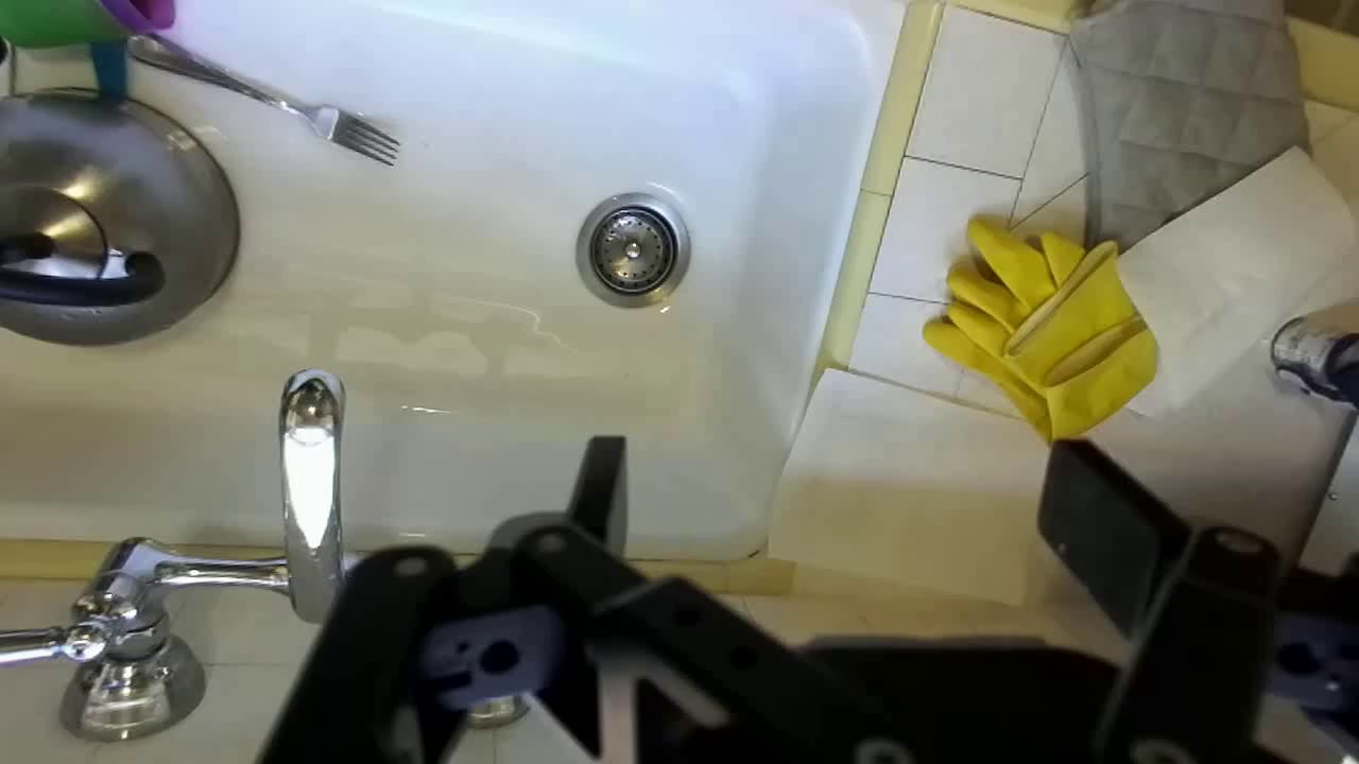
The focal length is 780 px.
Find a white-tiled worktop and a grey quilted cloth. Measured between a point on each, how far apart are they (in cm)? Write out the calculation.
White-tiled worktop: pixel (982, 97), depth ≈ 54.9 cm
Grey quilted cloth: pixel (1188, 97), depth ≈ 54.9 cm
Difference in the image plane ≈ 14.5 cm
Depth difference = 54.9 − 54.9 = 0.0 cm
Distance = √(difference in the image plane² + depth difference²) = √(14.5² + 0.0²) = 14.5 cm
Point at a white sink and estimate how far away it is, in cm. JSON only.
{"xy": [446, 243], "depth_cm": 71.4}
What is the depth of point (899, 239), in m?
0.577
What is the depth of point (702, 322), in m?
0.795
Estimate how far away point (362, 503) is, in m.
0.662
